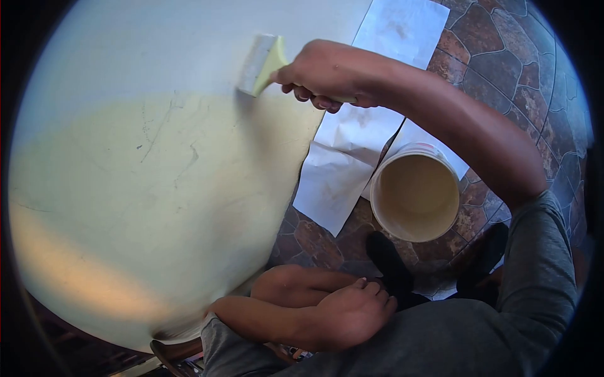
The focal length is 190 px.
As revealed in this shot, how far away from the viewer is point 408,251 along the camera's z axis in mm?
533

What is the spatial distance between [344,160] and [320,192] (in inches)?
5.92

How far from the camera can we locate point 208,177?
350 millimetres

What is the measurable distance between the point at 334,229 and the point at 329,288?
0.355 metres

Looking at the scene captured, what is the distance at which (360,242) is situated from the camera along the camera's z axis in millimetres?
630

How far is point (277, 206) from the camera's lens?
0.710 meters

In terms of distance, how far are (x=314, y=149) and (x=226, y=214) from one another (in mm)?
330

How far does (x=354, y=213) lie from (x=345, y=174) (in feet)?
0.451

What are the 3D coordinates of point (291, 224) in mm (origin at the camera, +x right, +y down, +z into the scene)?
(-55, 139, 808)

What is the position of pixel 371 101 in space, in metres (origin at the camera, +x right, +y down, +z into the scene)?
(0.064, -0.086, 0.162)

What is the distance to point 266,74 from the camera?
0.213 meters

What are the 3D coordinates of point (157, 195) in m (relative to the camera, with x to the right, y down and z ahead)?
(-0.262, 0.006, 0.273)

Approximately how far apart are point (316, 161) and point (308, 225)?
274 millimetres

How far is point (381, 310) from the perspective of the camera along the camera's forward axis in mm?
205

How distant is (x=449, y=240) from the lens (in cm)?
44.0

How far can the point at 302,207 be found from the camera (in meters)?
0.728

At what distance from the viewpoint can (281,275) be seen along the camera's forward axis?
345 mm
